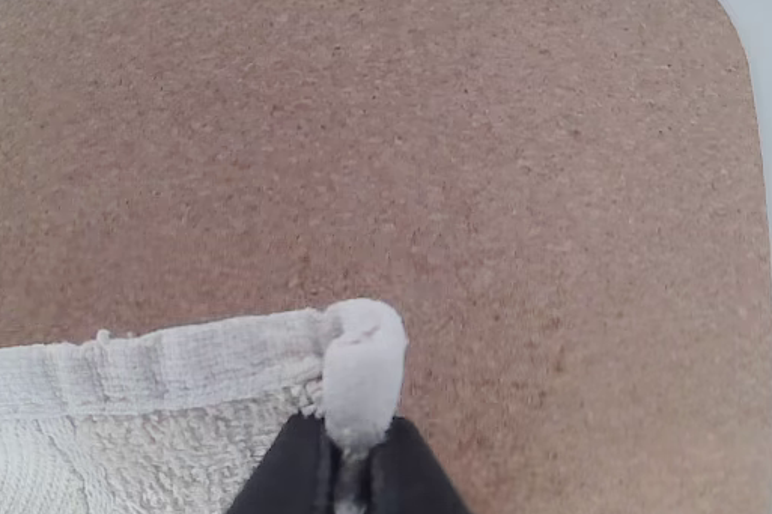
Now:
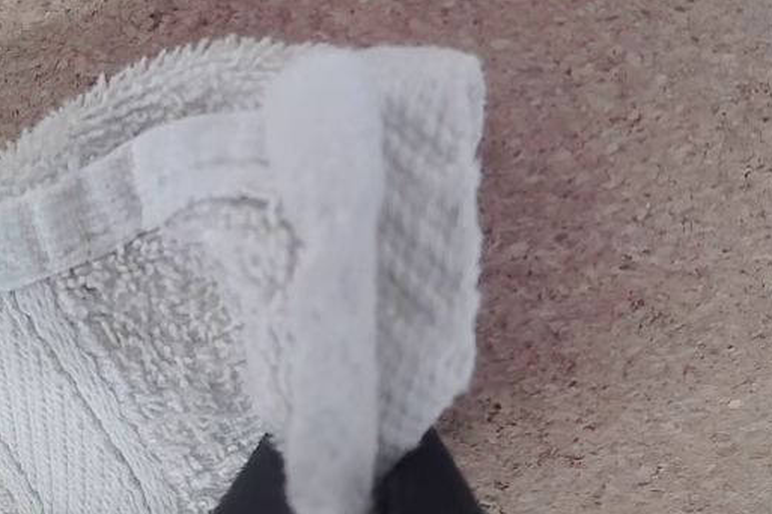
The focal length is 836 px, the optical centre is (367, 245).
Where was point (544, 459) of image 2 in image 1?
out of view
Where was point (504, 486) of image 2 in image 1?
out of view
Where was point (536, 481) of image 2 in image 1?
out of view
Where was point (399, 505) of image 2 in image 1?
on the gripper
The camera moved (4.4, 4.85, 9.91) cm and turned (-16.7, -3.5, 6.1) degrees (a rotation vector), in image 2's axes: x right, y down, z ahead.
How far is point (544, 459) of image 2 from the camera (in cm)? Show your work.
Match in image 1: out of view, so can't triangulate
Depth ≈ 10.5 cm
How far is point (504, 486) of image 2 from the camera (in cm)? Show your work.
Match in image 1: out of view, so can't triangulate
Depth ≈ 10.6 cm
